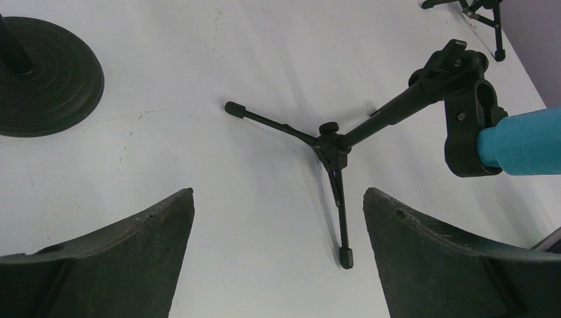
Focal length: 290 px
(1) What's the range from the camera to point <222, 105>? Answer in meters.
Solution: Around 0.313 m.
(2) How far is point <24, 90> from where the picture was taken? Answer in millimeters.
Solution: That's 234 mm.
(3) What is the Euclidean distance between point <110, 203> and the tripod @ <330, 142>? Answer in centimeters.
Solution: Close to 21.2 cm.
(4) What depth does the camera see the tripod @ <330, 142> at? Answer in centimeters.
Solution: I'd say 29.8 cm.
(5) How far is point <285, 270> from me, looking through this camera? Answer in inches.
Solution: Roughly 11.1 in from the viewpoint.
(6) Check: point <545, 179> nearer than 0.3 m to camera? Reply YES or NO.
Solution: NO
